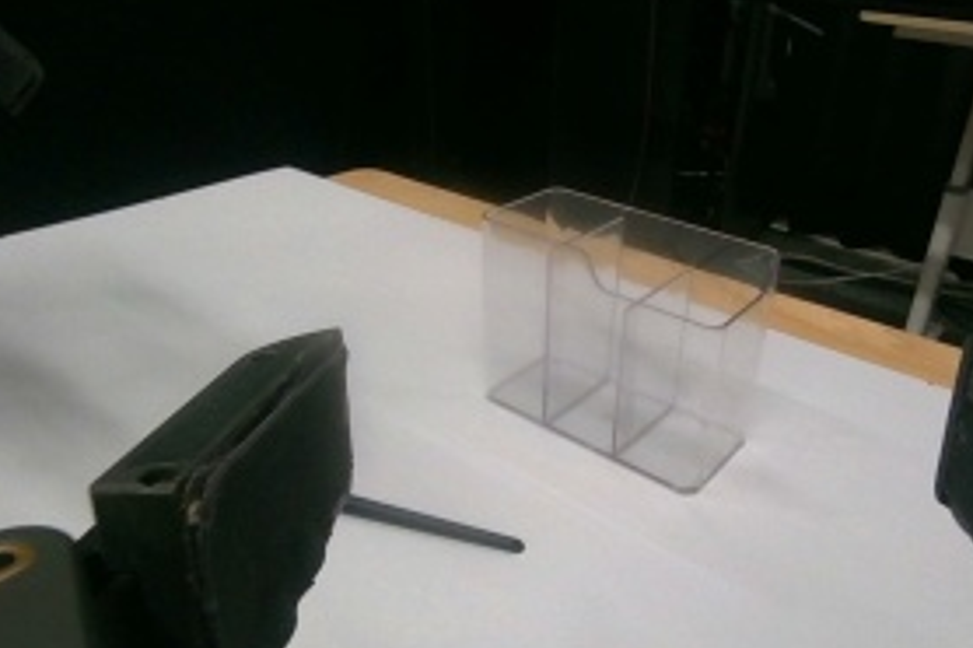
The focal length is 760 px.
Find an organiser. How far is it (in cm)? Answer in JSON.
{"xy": [624, 331], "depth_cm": 32.6}
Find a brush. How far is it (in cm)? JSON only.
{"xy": [432, 527], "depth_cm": 31.5}
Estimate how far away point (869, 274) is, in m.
2.056
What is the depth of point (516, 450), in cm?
36.8
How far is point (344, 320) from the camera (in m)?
0.471
